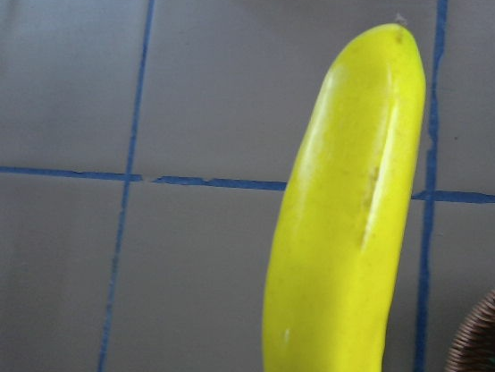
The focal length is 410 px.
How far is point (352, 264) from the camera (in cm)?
11.3
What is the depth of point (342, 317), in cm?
11.2
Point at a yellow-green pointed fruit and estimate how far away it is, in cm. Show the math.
Pixel: (338, 236)
Edge pixels: (282, 204), (403, 223)
Span in pixels = √((403 - 282)² + (223 - 204)²) = 122 px
Actual span ≈ 3.7 cm
Distance from the camera = focal length × actual span / span in pixels = 410 × 3.7 / 122 = 12.4 cm
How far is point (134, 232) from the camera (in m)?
0.551
